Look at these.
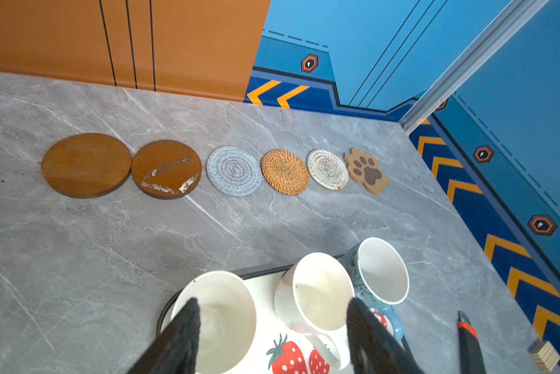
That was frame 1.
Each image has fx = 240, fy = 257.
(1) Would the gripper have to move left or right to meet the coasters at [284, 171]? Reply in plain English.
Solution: Right, judging by the image.
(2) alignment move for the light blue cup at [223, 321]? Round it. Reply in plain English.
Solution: Roughly 0.06 metres left and 0.20 metres down.
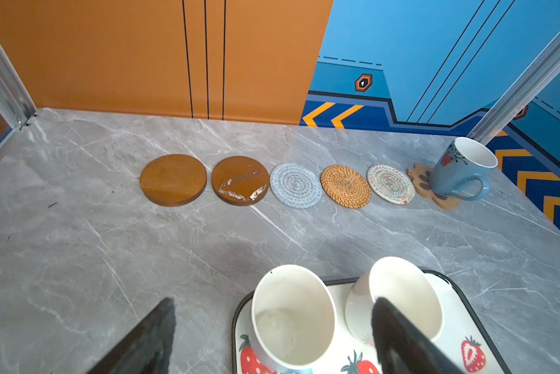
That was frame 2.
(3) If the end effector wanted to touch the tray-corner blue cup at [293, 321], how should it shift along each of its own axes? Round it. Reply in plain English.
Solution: It needs 0.03 metres right, 0.20 metres down and 0.13 metres forward.
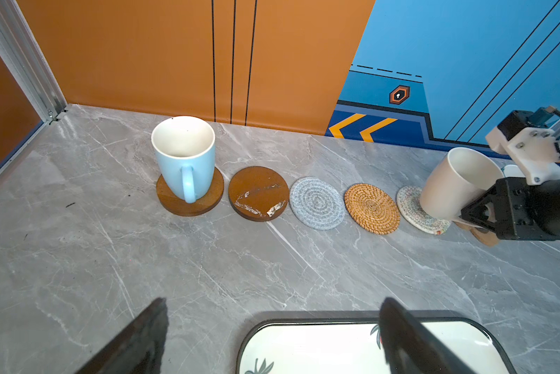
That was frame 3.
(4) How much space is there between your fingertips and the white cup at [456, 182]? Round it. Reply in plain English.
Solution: The white cup at [456, 182] is 0.38 metres away.
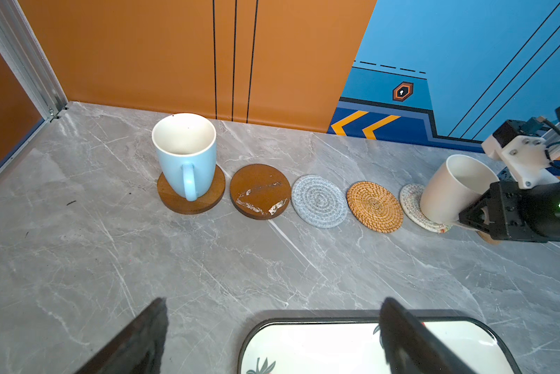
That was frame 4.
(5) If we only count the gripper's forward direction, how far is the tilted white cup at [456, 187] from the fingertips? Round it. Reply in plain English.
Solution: The tilted white cup at [456, 187] is 0.26 metres ahead.
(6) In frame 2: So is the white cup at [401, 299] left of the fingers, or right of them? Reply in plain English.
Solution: right
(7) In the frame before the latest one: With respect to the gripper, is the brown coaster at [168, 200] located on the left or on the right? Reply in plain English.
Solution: Left, as far as I can tell.
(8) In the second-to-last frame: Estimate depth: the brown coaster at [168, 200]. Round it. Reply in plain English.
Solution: Roughly 0.38 metres.
